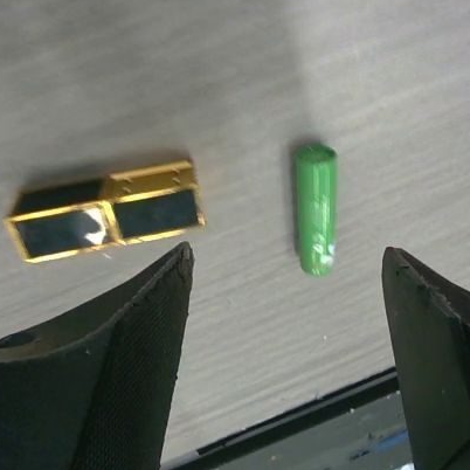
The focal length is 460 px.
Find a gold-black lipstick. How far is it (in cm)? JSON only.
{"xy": [106, 209], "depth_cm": 18.3}
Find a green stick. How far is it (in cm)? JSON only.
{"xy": [316, 207], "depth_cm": 21.6}
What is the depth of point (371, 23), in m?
0.198
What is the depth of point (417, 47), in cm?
20.9
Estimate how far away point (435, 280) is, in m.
0.112
